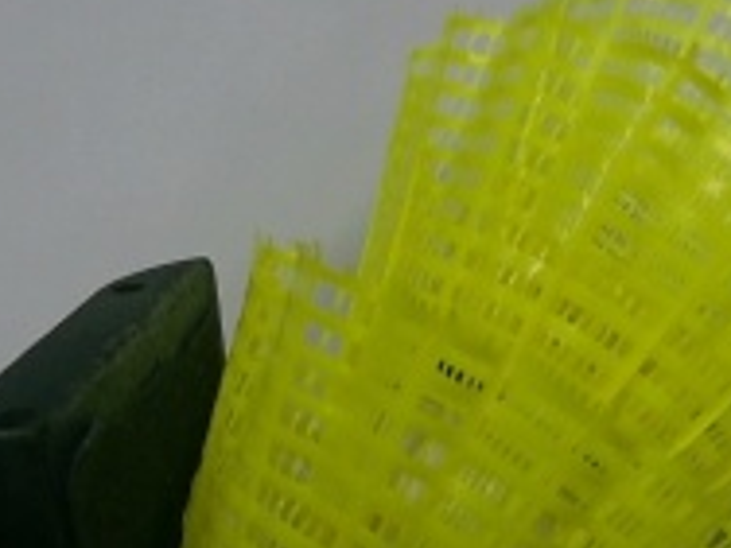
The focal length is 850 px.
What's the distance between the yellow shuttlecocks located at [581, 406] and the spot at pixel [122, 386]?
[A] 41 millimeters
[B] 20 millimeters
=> A
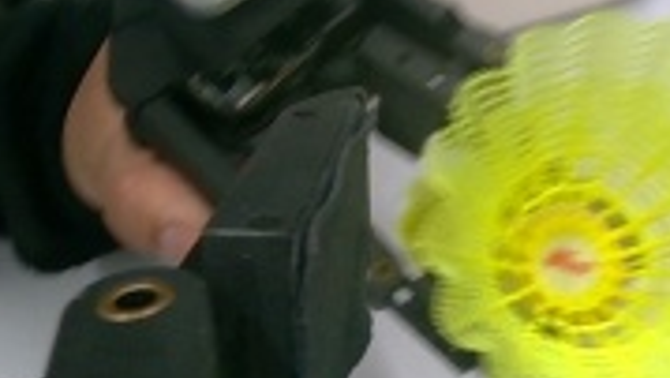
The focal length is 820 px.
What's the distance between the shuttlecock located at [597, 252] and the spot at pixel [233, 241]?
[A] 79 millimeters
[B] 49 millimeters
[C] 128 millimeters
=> C
